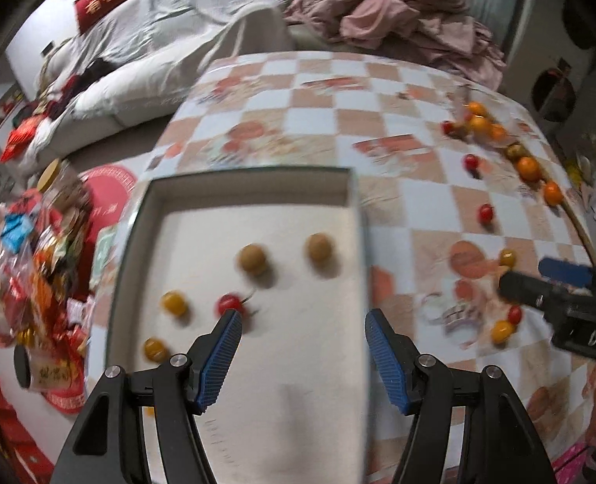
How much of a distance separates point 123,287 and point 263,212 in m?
0.152

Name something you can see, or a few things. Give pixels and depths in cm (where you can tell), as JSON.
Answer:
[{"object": "red tomato", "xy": [228, 303]}, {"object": "white sofa", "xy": [136, 81], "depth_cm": 77.0}, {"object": "checkered tablecloth", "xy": [418, 201], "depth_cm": 22.6}, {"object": "white-lined tray", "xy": [245, 175], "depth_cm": 21.7}]

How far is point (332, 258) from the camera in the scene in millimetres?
202

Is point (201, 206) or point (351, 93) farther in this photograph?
point (351, 93)

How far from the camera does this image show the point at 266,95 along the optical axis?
32.5 centimetres

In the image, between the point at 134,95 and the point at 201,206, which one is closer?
the point at 201,206

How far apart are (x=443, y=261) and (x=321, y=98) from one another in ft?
0.920

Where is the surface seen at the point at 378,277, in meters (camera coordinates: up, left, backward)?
(-0.030, -0.069, -0.195)

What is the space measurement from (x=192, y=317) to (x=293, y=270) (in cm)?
9.5

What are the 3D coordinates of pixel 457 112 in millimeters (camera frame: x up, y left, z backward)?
(203, -244, -271)

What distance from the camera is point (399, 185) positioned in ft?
0.777

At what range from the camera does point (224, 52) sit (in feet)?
2.329

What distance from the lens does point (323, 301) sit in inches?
7.32

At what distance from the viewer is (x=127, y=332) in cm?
17.0

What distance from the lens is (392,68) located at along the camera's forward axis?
361mm

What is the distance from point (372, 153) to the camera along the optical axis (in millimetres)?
257

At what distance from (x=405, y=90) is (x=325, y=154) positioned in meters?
0.237

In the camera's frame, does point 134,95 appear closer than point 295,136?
No
